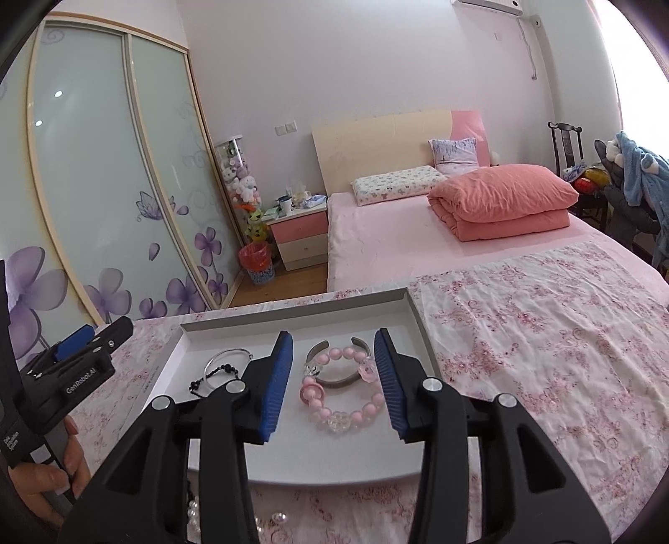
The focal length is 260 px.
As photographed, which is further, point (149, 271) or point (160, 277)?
point (160, 277)

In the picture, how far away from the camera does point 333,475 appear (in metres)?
0.15

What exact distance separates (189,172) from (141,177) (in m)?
0.51

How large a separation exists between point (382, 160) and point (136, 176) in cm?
176.1

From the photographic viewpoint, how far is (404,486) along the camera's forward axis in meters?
0.14

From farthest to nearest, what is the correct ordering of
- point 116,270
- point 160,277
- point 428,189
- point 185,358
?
1. point 428,189
2. point 160,277
3. point 116,270
4. point 185,358

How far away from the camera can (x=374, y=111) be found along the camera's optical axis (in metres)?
1.79

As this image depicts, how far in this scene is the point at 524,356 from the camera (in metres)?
0.20

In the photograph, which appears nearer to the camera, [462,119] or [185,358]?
[185,358]

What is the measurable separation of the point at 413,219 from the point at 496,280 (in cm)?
108.2

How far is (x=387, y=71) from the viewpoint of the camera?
5.288 feet

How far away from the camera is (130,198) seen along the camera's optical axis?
1.02m

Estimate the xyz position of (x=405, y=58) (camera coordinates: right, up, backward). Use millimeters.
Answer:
(595, 1772, -1537)

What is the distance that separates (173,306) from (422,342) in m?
1.46

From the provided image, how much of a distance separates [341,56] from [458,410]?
232.3 cm

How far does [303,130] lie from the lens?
1.88 metres

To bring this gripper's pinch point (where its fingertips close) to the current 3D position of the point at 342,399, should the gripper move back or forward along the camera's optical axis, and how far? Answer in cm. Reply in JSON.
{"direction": "forward", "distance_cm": 9.0}

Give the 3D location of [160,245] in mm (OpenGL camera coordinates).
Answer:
(-1006, 154, -1249)

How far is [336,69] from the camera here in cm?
161.5

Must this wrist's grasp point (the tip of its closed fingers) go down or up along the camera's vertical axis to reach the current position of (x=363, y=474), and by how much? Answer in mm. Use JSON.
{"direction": "down", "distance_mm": 118}

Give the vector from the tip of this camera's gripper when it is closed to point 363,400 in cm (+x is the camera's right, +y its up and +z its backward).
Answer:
(2.5, -8.1, -8.5)

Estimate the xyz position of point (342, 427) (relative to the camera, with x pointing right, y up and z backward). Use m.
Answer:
(0.007, -0.134, -0.192)

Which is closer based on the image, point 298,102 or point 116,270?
point 116,270

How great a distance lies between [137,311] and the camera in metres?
0.99

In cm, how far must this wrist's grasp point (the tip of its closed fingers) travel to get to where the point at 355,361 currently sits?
13.7

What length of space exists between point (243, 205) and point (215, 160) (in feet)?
1.72

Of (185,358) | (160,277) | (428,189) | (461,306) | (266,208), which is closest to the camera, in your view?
(461,306)
